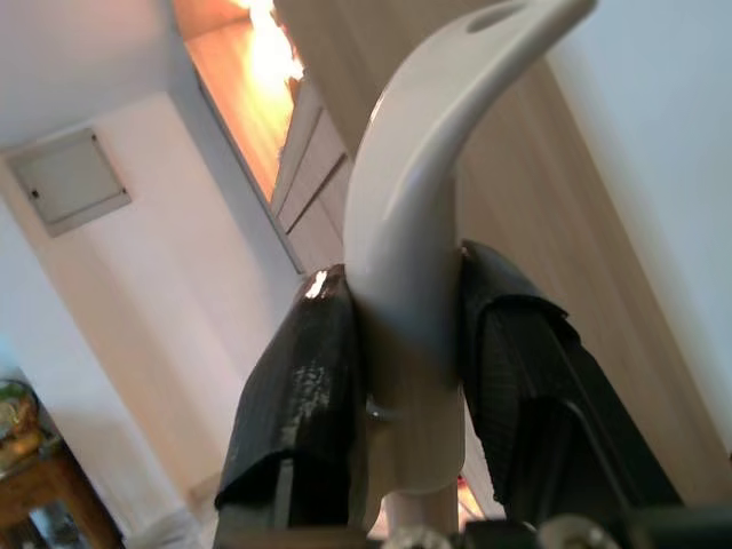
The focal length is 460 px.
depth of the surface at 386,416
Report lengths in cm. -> 8.8 cm
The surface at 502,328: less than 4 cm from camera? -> Nope
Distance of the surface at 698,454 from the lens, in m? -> 0.948 m
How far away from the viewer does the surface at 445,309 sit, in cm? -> 7.6 cm
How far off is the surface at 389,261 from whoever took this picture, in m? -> 0.072 m
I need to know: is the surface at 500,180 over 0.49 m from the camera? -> Yep
